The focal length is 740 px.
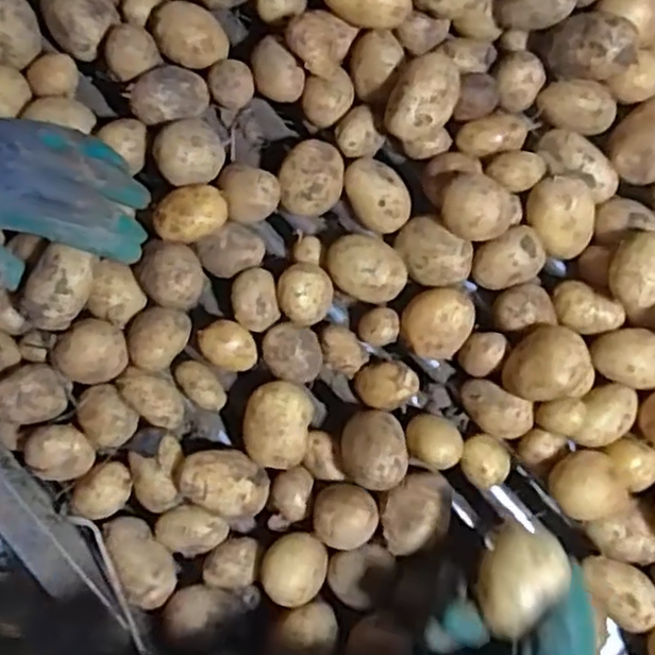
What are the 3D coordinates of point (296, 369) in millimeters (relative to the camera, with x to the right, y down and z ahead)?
(-22, 29, 521)

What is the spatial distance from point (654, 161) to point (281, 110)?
0.913ft

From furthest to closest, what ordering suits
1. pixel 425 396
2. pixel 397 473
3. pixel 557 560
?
pixel 425 396
pixel 397 473
pixel 557 560

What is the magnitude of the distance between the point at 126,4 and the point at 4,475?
0.350m

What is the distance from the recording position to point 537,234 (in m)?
0.535

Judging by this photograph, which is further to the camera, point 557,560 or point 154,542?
point 154,542

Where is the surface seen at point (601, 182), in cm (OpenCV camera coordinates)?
(20.1, -10.8, 54.2)

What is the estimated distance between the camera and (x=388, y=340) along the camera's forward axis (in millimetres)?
539

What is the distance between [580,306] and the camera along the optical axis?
20.99 inches

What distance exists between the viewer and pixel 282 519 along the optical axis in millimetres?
531

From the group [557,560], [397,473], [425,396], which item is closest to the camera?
[557,560]

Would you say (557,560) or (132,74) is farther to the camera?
(132,74)

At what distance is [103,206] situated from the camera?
19.85 inches

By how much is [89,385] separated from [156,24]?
0.874ft

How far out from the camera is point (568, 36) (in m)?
0.512

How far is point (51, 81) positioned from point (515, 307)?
1.241 feet

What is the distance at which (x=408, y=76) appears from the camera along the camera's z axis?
504mm

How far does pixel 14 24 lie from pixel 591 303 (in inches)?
18.24

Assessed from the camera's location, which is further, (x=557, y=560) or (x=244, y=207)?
(x=244, y=207)

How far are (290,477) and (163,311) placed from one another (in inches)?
5.83

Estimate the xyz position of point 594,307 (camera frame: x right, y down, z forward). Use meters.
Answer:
(0.191, -0.015, 0.535)

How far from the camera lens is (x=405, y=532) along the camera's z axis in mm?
501

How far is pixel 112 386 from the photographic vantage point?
1.715 feet
